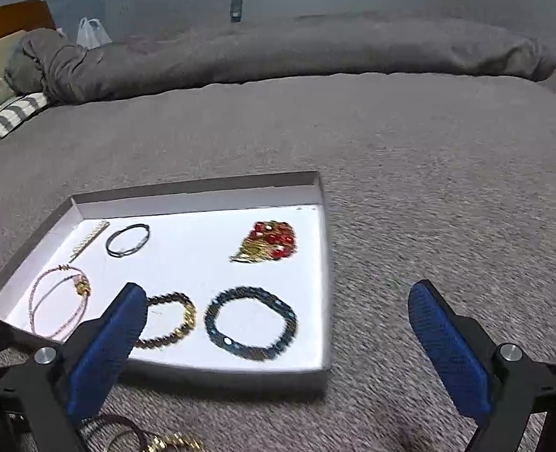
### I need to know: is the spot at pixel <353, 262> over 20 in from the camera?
no

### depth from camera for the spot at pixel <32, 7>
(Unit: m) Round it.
Close to 1.08 m.

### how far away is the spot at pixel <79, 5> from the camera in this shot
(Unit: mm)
1498 mm.

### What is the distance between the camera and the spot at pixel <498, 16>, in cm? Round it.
It's about 160 cm away.

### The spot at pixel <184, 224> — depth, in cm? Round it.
That's 31 cm.

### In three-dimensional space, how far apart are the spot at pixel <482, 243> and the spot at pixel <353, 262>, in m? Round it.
It's about 0.11 m.

